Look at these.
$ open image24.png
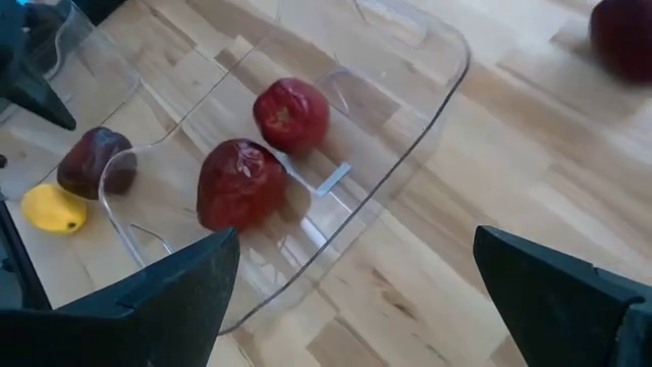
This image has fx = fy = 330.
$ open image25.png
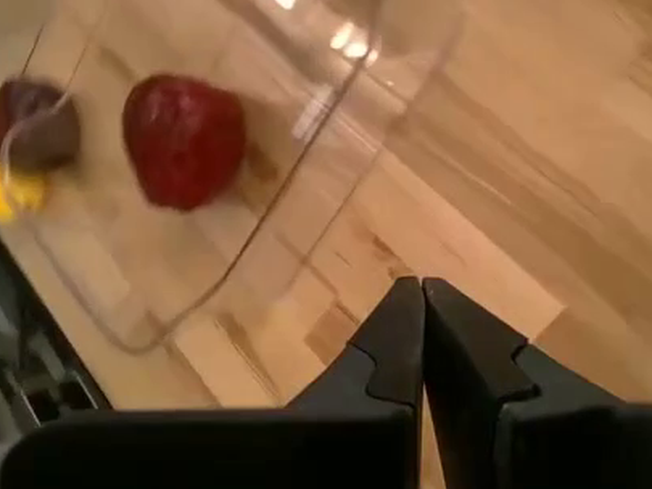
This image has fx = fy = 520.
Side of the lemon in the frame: left.
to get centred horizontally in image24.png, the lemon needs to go right.
